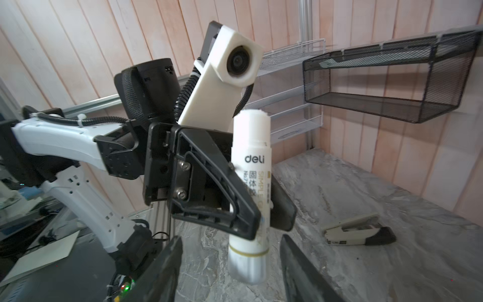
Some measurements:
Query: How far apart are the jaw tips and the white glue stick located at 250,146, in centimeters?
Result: roughly 5 centimeters
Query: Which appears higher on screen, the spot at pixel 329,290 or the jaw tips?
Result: the jaw tips
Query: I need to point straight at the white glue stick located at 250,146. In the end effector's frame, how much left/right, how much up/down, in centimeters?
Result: right: 1 centimeter, up: 5 centimeters
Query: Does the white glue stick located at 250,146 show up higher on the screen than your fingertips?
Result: yes
